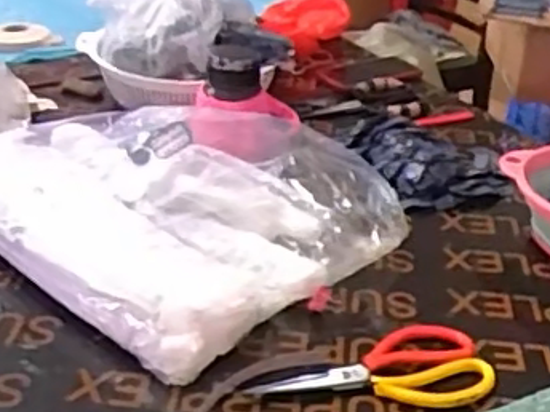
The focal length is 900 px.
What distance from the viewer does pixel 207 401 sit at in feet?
2.428

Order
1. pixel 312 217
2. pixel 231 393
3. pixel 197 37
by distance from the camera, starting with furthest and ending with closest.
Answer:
pixel 197 37
pixel 312 217
pixel 231 393

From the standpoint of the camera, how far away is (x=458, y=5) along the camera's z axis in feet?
8.734

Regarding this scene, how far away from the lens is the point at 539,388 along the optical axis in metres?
0.770

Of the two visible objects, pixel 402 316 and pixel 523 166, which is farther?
pixel 523 166

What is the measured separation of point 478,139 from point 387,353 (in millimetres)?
504

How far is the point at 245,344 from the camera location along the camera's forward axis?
0.805 metres

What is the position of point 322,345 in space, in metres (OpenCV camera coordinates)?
(0.043, 0.127, 0.810)

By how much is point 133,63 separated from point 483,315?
0.560 meters

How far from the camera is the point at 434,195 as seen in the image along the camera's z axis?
104.6 centimetres

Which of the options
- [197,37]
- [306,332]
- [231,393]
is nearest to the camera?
[231,393]

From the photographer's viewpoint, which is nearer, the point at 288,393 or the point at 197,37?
the point at 288,393

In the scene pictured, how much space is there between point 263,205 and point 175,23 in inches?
14.46

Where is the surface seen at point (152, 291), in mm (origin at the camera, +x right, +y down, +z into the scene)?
(-104, 73, 772)

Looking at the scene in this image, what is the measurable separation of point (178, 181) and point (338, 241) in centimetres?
17.6

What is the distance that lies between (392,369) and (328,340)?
2.88 inches

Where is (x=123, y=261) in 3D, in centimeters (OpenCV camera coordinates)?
(-13.4, 4.9, 80.7)

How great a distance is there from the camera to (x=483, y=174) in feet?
3.614

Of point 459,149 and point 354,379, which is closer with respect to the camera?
point 354,379

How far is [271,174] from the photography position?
3.218ft

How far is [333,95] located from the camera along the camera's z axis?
4.290ft

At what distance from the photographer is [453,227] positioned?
39.81 inches

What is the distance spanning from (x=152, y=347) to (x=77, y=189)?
235mm
